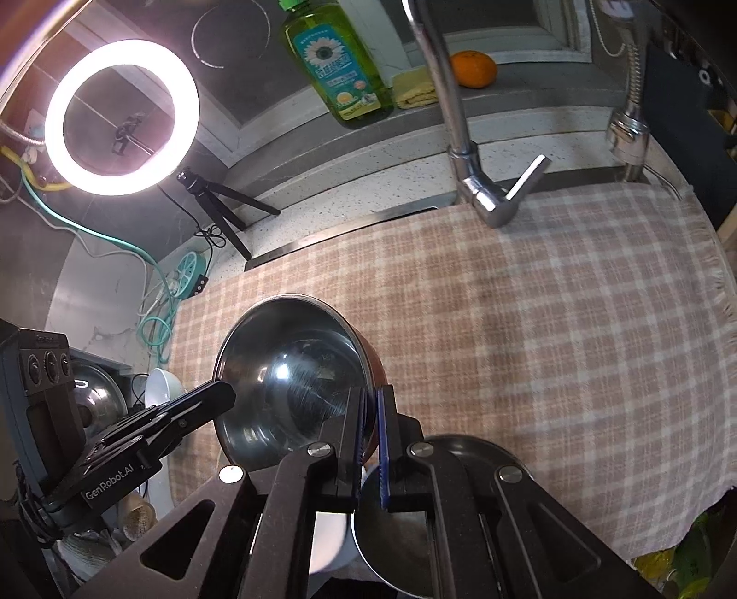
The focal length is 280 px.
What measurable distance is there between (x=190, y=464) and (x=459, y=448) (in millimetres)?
445

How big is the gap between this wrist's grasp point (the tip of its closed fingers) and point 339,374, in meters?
0.036

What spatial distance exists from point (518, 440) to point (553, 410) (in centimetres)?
4.2

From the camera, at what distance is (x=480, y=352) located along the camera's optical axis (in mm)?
254

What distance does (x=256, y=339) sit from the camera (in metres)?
0.167

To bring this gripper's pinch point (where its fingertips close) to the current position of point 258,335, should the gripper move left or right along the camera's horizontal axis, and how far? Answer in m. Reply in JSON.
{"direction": "left", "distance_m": 0.070}

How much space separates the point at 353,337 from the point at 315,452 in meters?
0.062

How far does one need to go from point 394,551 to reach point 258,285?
1.281 feet

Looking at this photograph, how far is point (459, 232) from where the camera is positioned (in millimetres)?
303

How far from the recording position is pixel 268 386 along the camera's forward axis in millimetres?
172

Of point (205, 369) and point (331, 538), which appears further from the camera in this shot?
point (205, 369)

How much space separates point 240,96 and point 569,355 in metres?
0.649

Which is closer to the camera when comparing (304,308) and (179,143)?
(304,308)

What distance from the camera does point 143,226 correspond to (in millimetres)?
485

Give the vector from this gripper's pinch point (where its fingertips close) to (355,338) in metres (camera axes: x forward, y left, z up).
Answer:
(0.001, 0.008, 0.028)

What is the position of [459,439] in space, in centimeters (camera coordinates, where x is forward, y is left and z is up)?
(19.5, -6.8, -9.1)

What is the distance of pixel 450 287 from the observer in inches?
11.31

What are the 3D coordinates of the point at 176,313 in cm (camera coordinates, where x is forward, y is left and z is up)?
(49.6, 40.6, 1.4)

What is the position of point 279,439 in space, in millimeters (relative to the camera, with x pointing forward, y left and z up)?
(166, 59, -77)

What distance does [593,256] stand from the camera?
22.9 centimetres

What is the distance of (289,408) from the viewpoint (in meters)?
0.168

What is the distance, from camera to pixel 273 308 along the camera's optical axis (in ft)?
0.510

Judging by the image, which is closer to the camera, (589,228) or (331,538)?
(331,538)

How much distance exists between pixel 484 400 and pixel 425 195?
291 mm

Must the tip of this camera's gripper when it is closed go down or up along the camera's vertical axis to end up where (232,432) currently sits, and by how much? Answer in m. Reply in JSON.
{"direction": "down", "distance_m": 0.035}

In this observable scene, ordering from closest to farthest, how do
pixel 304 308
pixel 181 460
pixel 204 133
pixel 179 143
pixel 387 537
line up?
pixel 304 308, pixel 387 537, pixel 179 143, pixel 181 460, pixel 204 133

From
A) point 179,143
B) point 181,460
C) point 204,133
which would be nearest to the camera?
point 179,143
